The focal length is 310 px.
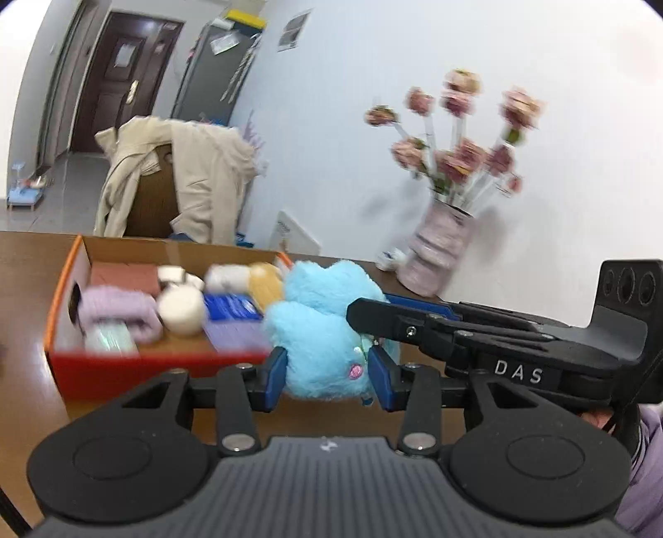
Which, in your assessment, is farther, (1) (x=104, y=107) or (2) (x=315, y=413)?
(1) (x=104, y=107)

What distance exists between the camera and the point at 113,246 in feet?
1.160

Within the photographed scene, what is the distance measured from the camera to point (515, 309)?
648 mm

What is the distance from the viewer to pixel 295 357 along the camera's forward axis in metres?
0.158

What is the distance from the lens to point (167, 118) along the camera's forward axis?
3463 mm

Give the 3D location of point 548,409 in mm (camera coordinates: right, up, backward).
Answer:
(57, -35, -60)

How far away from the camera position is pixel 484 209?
726 mm

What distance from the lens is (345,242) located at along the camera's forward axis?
118.0cm

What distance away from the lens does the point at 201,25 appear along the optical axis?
9.603ft

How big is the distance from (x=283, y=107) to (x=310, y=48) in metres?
0.423

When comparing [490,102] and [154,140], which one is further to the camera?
[154,140]

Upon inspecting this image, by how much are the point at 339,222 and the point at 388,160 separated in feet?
1.054

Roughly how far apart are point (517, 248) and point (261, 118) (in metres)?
1.915

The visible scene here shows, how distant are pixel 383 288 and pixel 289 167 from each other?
1084 millimetres

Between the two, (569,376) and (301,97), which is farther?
(301,97)

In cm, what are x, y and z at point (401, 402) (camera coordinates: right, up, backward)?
(2.4, -4.3, -9.6)

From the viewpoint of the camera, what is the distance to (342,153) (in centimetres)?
121.9

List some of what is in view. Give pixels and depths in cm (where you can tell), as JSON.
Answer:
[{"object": "lilac towel roll", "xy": [120, 314], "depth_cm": 27.9}, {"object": "pink vase", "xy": [439, 251], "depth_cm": 71.9}, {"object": "red cardboard box", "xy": [124, 365], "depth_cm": 20.9}, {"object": "beige coat", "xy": [207, 173], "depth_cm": 96.3}, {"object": "brown wooden worktop", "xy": [25, 314]}]
